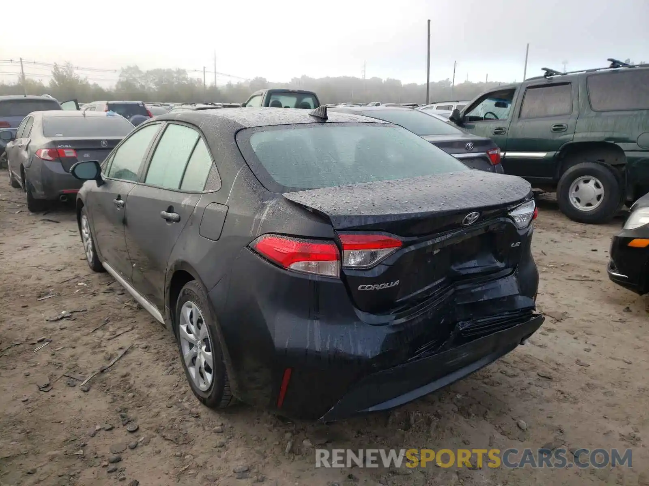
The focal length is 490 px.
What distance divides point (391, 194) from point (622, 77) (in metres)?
5.74

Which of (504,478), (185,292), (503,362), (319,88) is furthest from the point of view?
(319,88)

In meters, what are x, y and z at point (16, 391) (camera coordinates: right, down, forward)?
(-1.82, 0.88, 2.88)

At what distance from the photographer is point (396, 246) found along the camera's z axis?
78.1 inches

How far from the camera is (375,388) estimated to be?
2.01 m

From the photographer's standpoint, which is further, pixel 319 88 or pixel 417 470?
pixel 319 88

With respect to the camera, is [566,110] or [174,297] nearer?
[174,297]

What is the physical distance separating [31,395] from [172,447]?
105 cm

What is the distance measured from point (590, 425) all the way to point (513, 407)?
1.23 ft

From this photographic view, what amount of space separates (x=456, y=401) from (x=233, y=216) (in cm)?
161

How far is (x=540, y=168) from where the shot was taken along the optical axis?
7.02m

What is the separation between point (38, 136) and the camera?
7266mm

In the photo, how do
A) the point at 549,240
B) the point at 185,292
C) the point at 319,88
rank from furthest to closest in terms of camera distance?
the point at 319,88 > the point at 549,240 > the point at 185,292

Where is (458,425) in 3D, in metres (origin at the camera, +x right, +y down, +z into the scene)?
(0.70, 0.95, 2.52)

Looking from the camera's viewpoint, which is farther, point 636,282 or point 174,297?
point 636,282

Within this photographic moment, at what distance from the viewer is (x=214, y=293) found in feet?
7.48

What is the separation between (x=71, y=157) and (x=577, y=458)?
6.88 meters

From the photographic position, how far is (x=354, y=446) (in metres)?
2.39

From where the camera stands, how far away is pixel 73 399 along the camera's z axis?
279 centimetres

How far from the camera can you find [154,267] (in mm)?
2982

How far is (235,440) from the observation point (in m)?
2.45

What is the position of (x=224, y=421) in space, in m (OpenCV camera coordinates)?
(-0.53, 0.95, 2.58)

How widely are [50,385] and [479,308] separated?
100 inches
